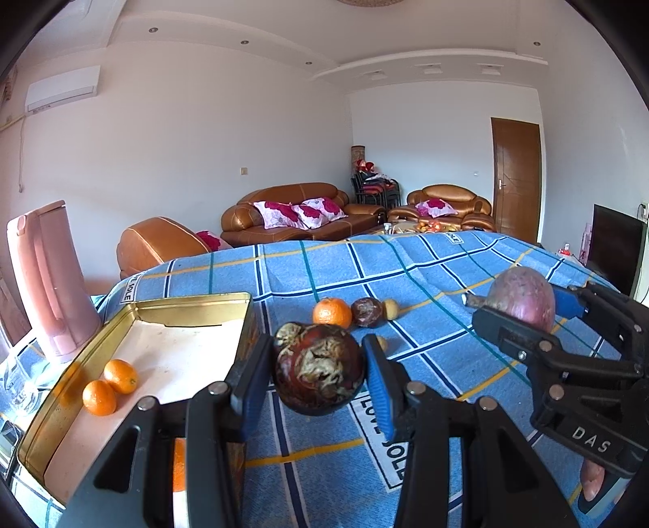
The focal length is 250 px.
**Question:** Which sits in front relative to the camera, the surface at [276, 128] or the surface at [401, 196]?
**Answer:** the surface at [276, 128]

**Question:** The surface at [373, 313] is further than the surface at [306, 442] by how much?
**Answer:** 0.4 feet

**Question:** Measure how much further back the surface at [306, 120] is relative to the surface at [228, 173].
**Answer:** 2.2 feet

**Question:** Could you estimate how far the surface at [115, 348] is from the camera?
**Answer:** 0.8 feet

